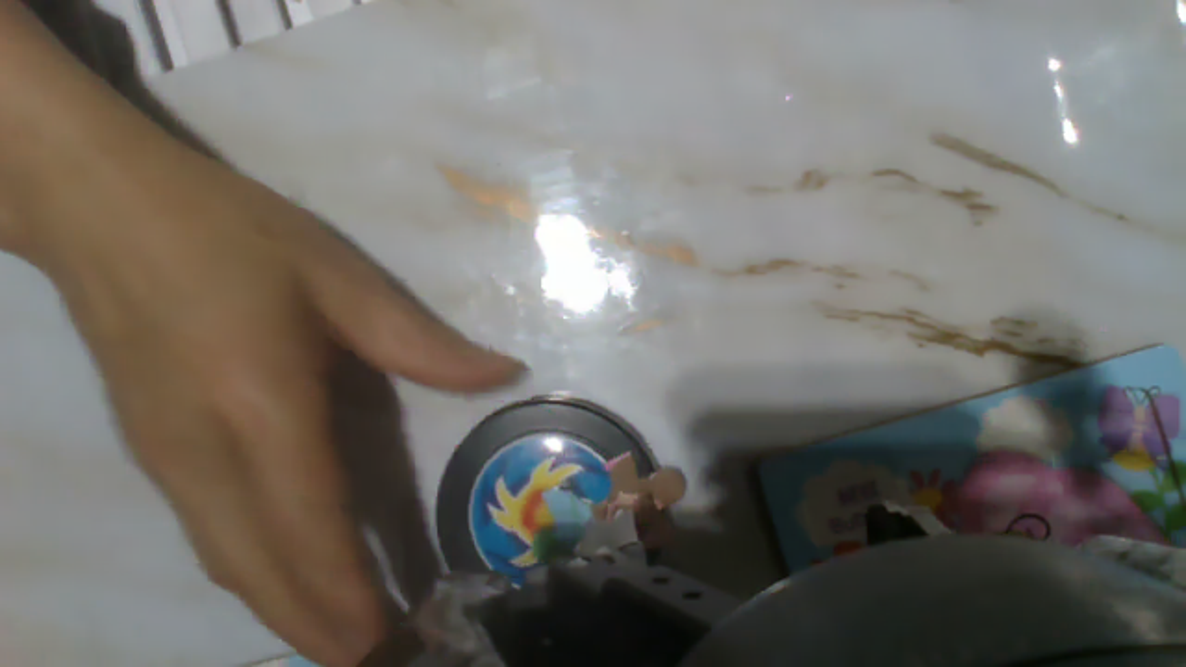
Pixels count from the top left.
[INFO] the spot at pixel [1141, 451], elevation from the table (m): 0.000
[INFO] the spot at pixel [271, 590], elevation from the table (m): 0.066
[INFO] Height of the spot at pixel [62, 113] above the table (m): 0.080
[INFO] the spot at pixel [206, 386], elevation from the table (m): 0.076
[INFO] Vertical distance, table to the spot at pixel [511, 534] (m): 0.031
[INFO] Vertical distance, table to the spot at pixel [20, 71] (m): 0.083
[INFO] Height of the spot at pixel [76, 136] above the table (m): 0.080
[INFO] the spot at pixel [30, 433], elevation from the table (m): 0.000
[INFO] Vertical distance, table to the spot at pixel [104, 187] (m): 0.080
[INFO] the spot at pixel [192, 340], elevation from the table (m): 0.077
